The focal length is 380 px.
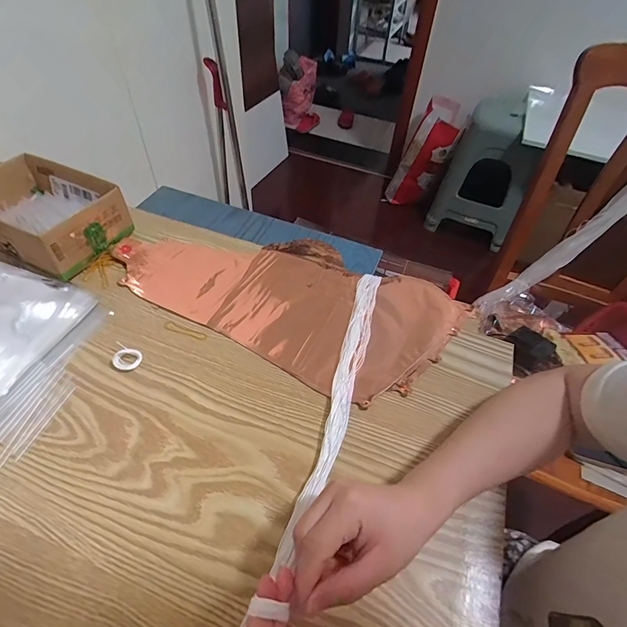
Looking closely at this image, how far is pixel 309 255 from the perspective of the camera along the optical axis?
56.6 centimetres

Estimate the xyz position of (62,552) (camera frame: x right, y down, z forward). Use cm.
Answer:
(-20.1, 19.2, 30.8)

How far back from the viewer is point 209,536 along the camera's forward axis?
320mm

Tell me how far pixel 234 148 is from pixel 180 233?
0.695m

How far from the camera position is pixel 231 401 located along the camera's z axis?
0.400m

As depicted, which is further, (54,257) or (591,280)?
(591,280)

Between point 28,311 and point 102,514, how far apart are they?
0.254 metres

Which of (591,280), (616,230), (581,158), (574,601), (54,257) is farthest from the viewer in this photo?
(581,158)

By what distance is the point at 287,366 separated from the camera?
1.400ft

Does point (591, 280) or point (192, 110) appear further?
point (192, 110)

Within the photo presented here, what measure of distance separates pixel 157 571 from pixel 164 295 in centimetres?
29.7

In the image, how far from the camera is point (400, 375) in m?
0.427

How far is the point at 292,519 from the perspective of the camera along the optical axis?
12.96 inches

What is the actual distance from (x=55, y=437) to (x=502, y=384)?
1.530 ft

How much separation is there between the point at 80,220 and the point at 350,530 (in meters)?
0.459

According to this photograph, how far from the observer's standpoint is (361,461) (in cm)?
36.7

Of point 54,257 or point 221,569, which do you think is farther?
point 54,257

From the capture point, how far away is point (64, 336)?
1.422 ft

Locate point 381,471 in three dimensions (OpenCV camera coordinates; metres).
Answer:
(0.064, 0.149, 0.362)

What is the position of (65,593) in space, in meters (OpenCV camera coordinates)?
(-0.188, 0.212, 0.290)

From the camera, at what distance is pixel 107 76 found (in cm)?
80.2

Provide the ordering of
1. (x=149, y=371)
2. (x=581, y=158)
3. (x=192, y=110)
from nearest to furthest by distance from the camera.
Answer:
(x=149, y=371) < (x=192, y=110) < (x=581, y=158)

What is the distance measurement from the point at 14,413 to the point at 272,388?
0.830 ft
